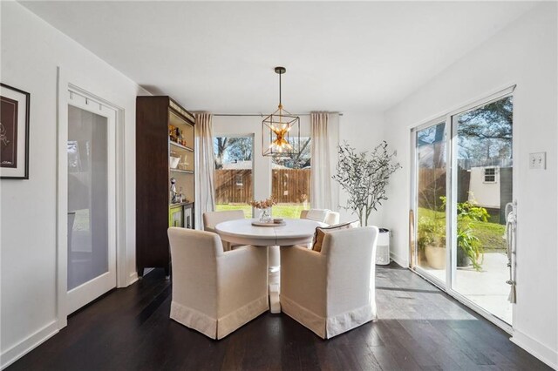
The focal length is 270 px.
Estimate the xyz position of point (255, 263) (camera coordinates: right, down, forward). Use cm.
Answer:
(-20, 66, 232)

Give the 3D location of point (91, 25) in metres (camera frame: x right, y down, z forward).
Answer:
(-1.47, -1.25, 2.13)

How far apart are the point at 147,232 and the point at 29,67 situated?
198 cm

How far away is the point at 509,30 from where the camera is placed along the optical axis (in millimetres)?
2117

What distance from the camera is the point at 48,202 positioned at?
2.12 m

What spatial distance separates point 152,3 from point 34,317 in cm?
239

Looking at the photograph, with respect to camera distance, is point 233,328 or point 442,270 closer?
point 233,328

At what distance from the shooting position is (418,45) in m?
2.41

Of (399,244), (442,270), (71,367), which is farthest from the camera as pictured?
(399,244)

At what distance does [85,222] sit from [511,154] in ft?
12.7

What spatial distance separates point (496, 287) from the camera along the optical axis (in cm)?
246

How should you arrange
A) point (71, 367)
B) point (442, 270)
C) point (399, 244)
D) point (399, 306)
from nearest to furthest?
point (71, 367) → point (399, 306) → point (442, 270) → point (399, 244)

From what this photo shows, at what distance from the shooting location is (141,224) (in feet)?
10.9

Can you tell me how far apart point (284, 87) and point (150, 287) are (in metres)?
2.87

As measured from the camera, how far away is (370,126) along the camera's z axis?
4.71m

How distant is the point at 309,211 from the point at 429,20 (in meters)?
2.51

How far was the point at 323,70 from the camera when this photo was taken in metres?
2.93

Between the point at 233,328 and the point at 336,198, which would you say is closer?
the point at 233,328

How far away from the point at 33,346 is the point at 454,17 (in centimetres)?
388

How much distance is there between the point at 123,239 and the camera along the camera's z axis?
10.3 ft

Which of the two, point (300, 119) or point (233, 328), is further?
point (300, 119)

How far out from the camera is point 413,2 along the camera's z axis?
1849 millimetres

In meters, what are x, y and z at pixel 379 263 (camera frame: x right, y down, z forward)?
(1.48, 1.14, 4.02)
